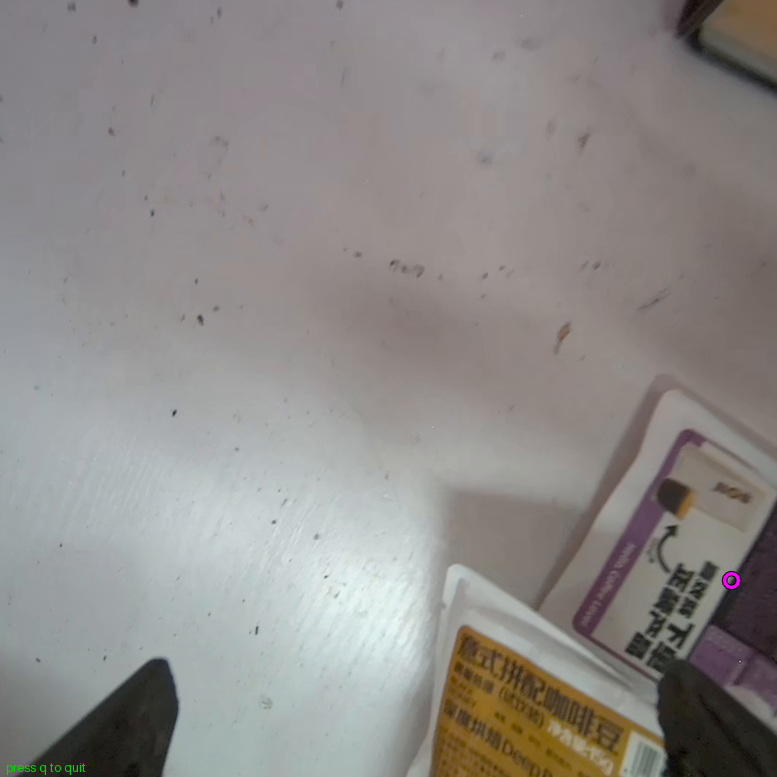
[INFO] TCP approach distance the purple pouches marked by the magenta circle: 7.1 cm
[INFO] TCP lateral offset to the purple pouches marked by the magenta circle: right by 11.5 cm
